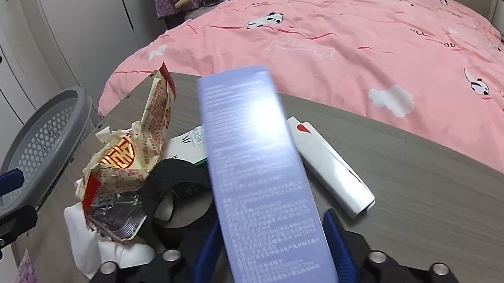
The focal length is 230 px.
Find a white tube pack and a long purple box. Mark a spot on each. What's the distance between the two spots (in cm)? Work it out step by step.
White tube pack: at (329, 164), depth ≈ 14.6 cm
Long purple box: at (260, 182), depth ≈ 10.2 cm
Difference across the image ≈ 4.3 cm
Depth difference = 14.6 - 10.2 = 4.4 cm
Distance = √(difference across the image² + depth difference²) = √(4.3² + 4.4²) = 6.2 cm
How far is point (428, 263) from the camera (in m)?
0.111
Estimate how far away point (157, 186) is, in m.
0.117
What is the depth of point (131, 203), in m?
0.114
